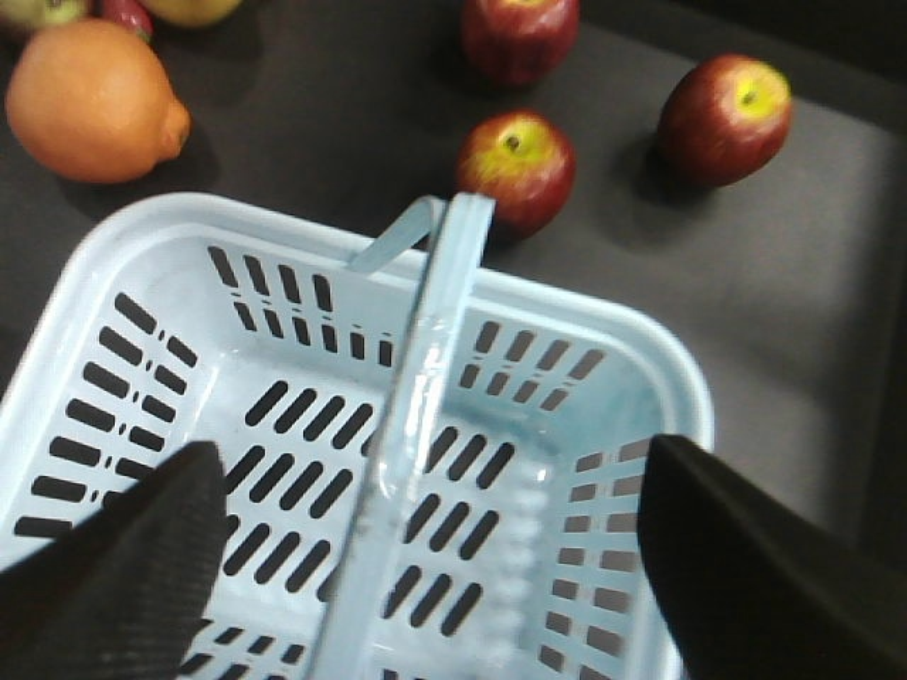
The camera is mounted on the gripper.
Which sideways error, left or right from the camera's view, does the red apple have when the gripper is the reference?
right
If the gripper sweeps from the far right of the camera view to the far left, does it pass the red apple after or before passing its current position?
before
